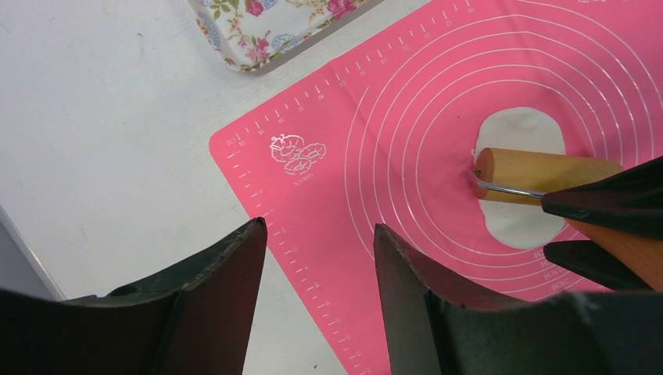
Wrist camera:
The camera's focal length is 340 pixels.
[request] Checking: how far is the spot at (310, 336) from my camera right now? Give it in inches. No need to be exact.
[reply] 12 in.
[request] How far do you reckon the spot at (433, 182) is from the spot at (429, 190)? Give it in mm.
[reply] 7 mm.
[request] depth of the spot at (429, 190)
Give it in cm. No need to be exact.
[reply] 29 cm.
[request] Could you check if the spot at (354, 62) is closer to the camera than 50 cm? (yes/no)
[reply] Yes.
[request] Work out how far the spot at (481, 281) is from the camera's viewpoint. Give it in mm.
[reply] 297 mm.
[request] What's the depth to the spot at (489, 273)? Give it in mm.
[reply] 296 mm.
